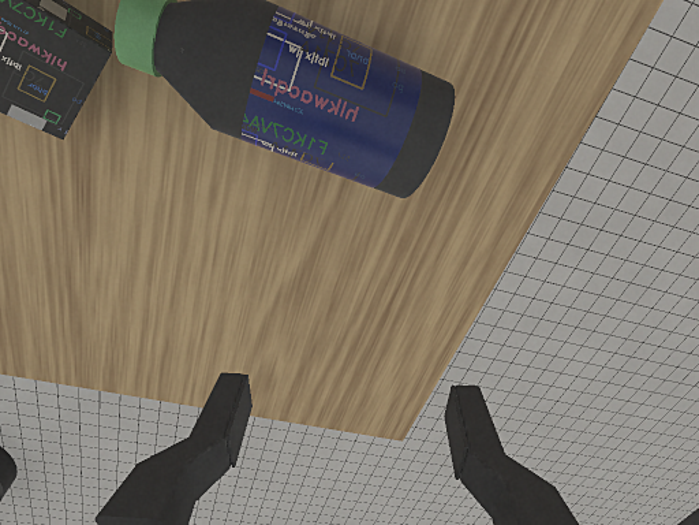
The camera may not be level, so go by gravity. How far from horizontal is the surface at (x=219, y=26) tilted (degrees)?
44
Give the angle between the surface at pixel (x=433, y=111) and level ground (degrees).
37
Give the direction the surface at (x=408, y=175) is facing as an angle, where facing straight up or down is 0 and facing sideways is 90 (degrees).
22
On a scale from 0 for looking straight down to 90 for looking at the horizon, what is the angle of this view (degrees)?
31
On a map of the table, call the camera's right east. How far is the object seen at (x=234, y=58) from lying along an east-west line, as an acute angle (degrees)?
22
